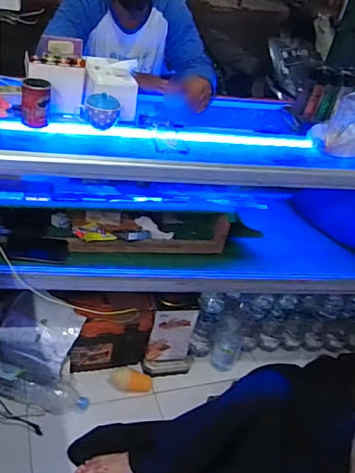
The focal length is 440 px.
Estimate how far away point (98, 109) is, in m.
1.046
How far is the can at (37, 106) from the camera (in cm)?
105.0
